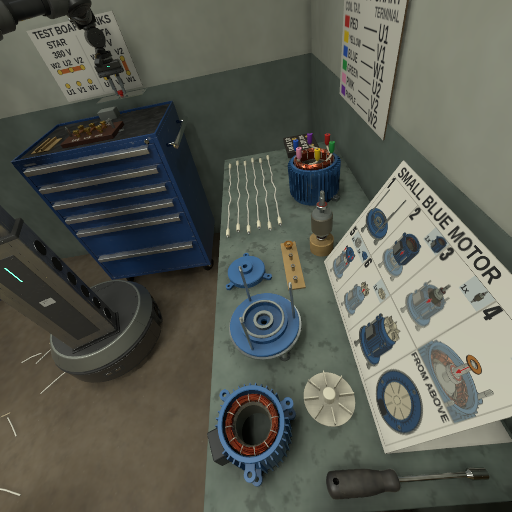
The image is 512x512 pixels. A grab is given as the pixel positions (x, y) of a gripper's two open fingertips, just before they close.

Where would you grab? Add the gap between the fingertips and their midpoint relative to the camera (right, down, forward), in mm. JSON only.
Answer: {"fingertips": [[385, 458], [389, 506]], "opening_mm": 56, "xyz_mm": [197, 338, 404]}

